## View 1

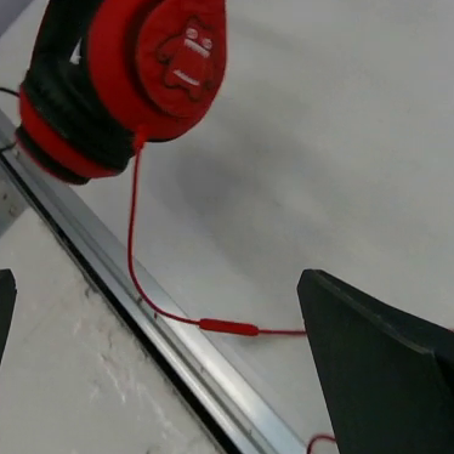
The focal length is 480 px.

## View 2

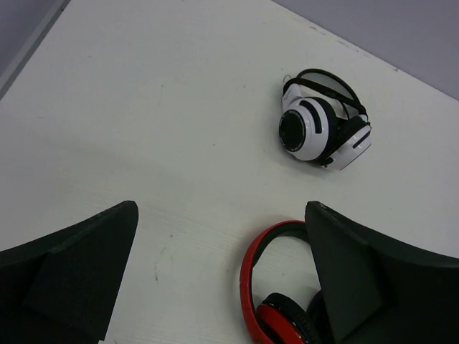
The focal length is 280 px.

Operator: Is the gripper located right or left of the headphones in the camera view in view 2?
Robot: left
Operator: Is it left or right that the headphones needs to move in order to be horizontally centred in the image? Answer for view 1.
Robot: right
